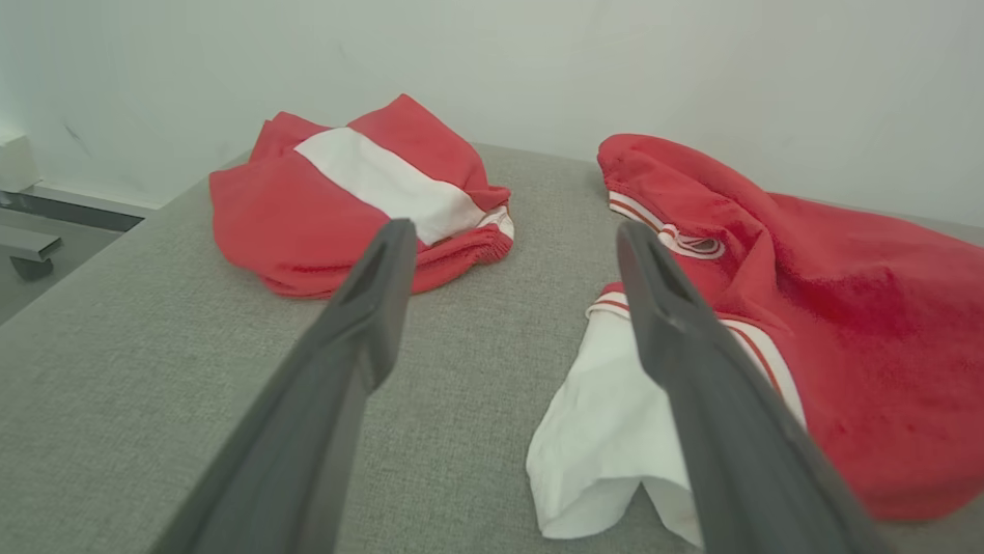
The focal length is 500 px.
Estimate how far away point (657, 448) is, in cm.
17.1
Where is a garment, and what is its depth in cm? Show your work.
Location: (328, 182)
Endpoints: (213, 221), (487, 183)
Apparent size = sqrt((487 - 213)^2 + (221 - 183)^2) = 277 px
Physical size ≈ 17.9 cm
Distance from the camera = focal length * physical size / apparent size = 500 * 17.9 / 277 = 32.3 cm
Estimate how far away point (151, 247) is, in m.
0.331
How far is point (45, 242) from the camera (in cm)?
73.2
